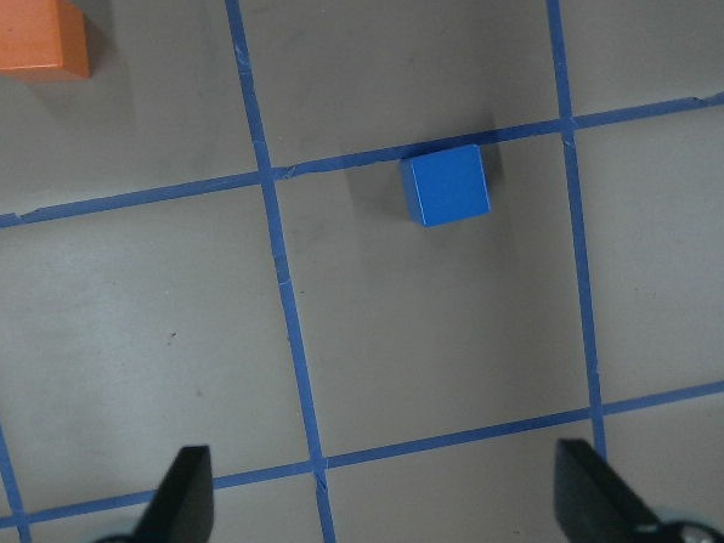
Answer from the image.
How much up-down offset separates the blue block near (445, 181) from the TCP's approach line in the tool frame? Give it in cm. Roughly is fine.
up 8 centimeters

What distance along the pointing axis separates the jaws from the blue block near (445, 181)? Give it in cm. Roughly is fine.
24 centimeters

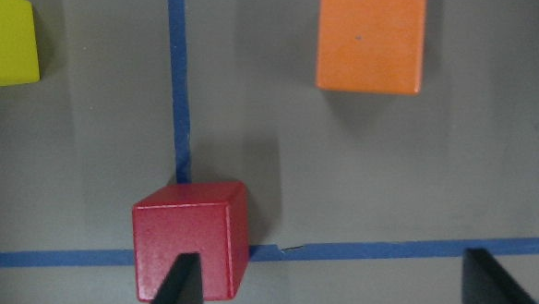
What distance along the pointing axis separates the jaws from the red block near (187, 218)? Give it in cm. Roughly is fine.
5 centimeters

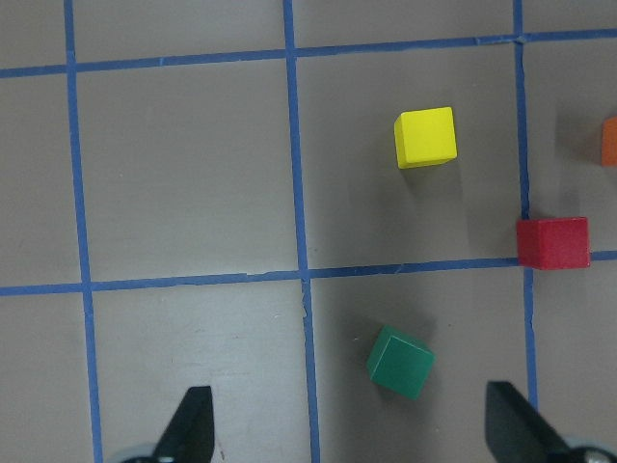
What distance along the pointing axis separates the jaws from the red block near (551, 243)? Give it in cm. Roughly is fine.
28 centimeters

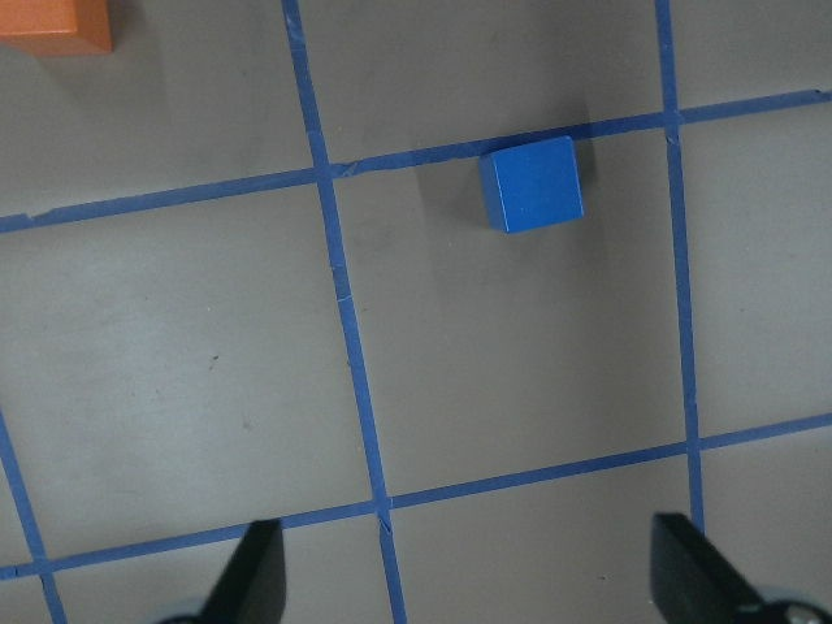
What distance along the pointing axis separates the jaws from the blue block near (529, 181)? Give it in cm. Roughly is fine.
21 centimeters

